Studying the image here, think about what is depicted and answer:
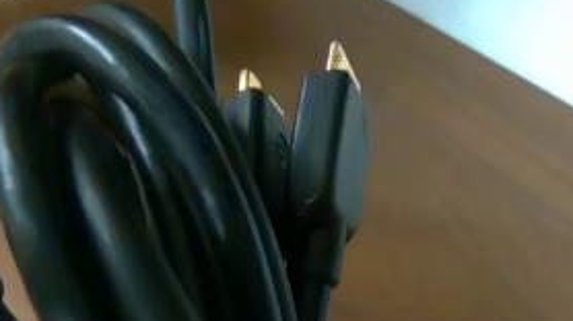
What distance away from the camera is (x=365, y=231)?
22.40 inches

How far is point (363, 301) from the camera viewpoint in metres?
0.507

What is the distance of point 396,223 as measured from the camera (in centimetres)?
57.9

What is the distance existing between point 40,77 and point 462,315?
0.459 m

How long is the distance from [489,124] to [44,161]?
66.5cm

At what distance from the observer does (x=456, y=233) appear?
0.566 meters

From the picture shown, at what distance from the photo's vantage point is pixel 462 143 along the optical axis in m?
0.671

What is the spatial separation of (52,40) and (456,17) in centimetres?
79.8

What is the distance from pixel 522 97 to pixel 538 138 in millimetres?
77

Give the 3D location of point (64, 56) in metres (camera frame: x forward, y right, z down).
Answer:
(0.090, -0.029, -0.013)

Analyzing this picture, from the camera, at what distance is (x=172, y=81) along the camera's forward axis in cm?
8.9

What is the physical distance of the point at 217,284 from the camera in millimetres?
90

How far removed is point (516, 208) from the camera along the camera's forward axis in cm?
59.2

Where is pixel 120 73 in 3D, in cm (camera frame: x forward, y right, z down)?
(8.8, -2.1, -1.1)

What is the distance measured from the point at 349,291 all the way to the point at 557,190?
23.5 cm

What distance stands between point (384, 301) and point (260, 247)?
435mm

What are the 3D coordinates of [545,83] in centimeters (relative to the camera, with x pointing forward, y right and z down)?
(74.9, 28.9, -8.5)

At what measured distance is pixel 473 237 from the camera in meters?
0.564
